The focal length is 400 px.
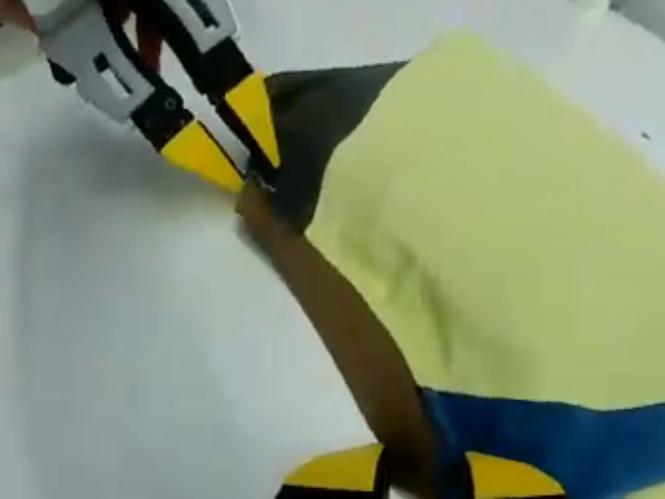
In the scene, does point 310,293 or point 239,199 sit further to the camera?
point 239,199

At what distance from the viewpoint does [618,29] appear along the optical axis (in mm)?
511

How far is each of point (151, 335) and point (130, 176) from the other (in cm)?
10.8

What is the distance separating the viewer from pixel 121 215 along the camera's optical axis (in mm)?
192

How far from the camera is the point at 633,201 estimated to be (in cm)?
19.0

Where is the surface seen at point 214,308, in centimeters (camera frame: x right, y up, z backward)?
(-4.7, -2.3, -15.6)

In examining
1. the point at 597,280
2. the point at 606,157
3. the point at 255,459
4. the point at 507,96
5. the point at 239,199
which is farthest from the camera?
the point at 507,96

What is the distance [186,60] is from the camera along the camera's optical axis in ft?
0.562

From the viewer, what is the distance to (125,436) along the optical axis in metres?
0.121

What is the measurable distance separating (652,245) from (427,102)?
0.524 ft

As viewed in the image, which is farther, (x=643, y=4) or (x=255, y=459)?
(x=643, y=4)

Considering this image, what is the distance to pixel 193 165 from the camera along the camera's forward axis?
175mm

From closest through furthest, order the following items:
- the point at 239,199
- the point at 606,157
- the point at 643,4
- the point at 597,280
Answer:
the point at 597,280 → the point at 239,199 → the point at 606,157 → the point at 643,4

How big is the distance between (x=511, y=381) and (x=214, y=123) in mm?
221

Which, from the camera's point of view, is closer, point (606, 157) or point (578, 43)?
point (606, 157)

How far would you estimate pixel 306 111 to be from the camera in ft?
0.731

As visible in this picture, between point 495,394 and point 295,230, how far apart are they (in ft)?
0.352

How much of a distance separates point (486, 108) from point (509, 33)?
234 mm

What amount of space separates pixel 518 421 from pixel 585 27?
2.048ft

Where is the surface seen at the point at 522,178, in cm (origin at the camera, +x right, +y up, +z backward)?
(10.1, 3.9, -19.9)

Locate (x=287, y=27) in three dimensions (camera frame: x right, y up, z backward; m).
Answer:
(-0.054, 0.217, -0.357)

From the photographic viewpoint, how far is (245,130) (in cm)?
18.7

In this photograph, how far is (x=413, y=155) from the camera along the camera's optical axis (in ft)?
0.686
